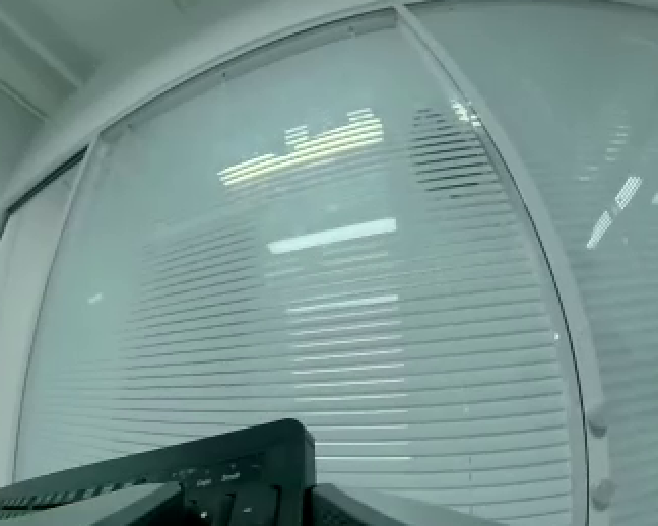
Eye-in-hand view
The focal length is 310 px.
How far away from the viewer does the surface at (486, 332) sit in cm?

approx. 39.6 centimetres

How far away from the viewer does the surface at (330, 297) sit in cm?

approx. 47.1 centimetres

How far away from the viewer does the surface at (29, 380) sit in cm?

approx. 53.3 centimetres

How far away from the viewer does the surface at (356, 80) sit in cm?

approx. 75.7 centimetres

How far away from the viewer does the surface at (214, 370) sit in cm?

approx. 44.7 centimetres

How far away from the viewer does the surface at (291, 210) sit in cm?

approx. 58.1 centimetres

